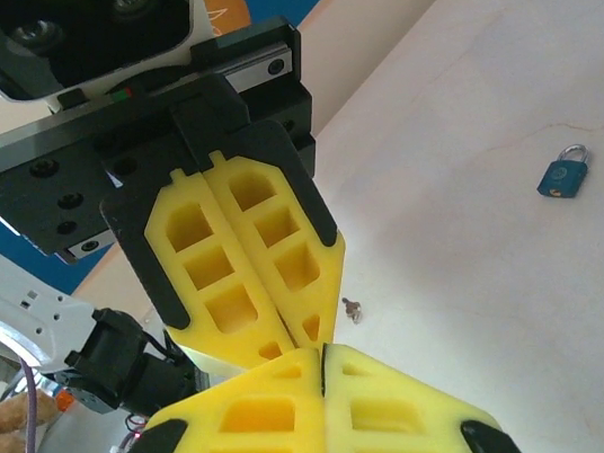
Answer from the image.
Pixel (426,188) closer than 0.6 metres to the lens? Yes
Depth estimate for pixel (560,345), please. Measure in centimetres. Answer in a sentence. Along the camera's viewing axis, pixel (560,345) is 24 centimetres out.
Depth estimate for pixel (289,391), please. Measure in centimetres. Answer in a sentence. Relative to the camera, pixel (289,391) sits at a depth of 7 centimetres.
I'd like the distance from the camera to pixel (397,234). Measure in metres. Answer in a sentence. From where the picture was taken, pixel (397,234) is about 0.41 metres away.
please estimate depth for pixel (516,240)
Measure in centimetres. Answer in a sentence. Pixel (516,240) is at a depth of 30 centimetres.
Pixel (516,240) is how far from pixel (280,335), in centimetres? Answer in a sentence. The distance separating pixel (280,335) and pixel (516,240) is roughly 25 centimetres.
